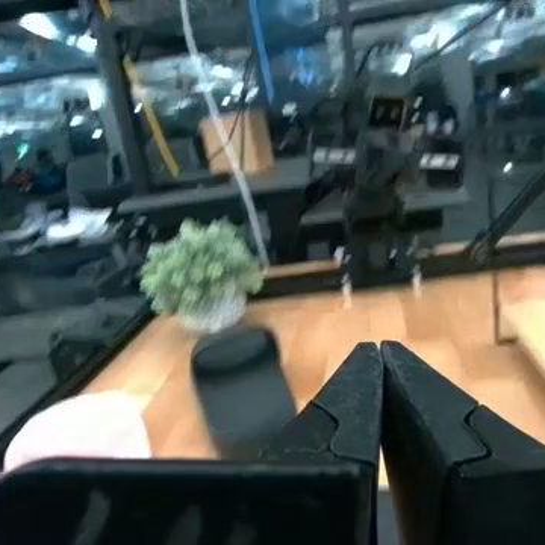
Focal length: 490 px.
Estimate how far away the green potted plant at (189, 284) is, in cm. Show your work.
Actual size ≈ 14.8 cm
Edge pixels: (153, 309), (248, 246)
Apparent size = √((248 - 153)² + (309 - 246)²) = 114 px
Depth = focal length × actual size / apparent size = 490 × 14.8 / 114 = 63.6 cm
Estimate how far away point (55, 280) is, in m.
3.506
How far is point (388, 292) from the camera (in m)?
0.723
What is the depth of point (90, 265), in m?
3.377
